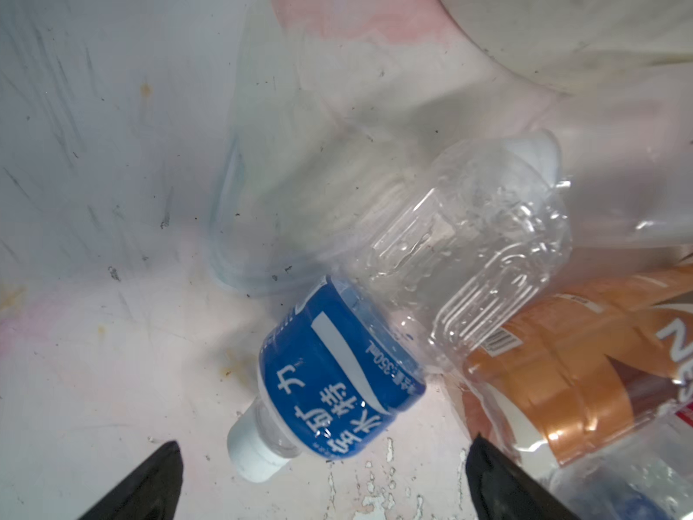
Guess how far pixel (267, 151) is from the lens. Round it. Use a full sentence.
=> The distance from the camera to pixel (267, 151) is 15 cm.
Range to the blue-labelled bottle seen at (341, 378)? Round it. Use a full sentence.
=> The z-distance from the camera to the blue-labelled bottle seen at (341, 378) is 10 cm.
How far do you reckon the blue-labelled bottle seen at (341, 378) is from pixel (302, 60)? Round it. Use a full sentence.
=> A straight line from the blue-labelled bottle seen at (341, 378) to pixel (302, 60) would be 14 cm long.
